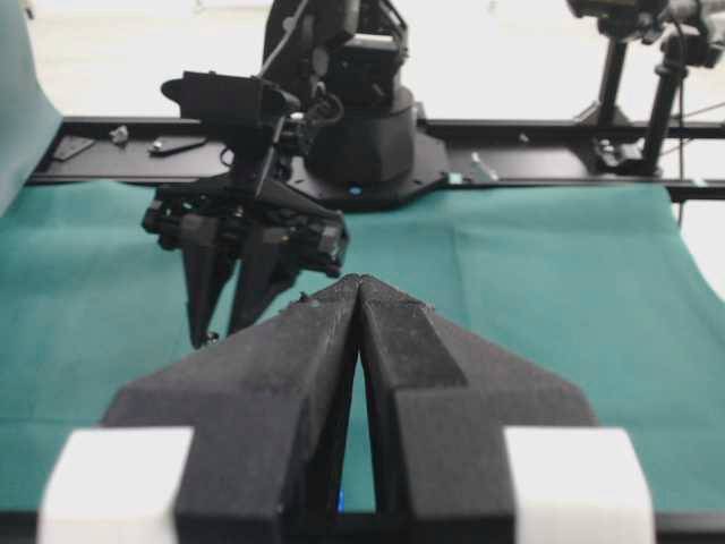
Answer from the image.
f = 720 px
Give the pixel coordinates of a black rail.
(544, 132)
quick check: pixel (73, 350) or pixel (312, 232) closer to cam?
Pixel (312, 232), I think.
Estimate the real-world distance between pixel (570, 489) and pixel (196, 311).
Close to 39.4cm.
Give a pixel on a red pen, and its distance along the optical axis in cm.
This photo doesn't show any red pen.
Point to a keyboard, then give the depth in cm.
I don't see any keyboard in this image.
